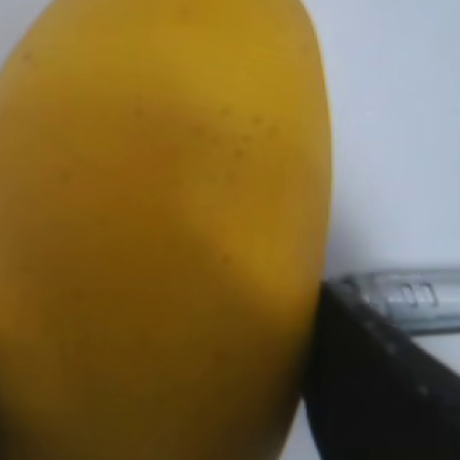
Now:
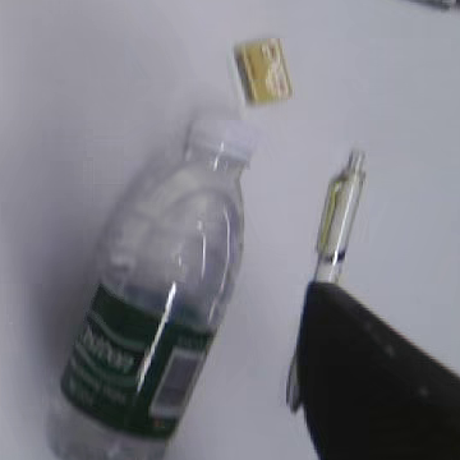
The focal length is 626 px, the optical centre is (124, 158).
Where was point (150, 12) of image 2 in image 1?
out of view
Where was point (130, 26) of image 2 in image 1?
out of view
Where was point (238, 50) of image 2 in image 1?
out of view
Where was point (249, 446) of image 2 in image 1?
out of view
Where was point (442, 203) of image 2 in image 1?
out of view
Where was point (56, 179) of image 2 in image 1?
out of view
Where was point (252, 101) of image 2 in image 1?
out of view
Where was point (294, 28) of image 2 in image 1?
out of view
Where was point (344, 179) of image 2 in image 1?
out of view
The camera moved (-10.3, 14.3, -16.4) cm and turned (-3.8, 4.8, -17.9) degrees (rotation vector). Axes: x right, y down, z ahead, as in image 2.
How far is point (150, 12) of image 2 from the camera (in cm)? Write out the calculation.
In image 1: out of view, so can't triangulate
Depth ≈ 31.3 cm
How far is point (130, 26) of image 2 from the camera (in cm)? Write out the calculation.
In image 1: out of view, so can't triangulate
Depth ≈ 31.2 cm
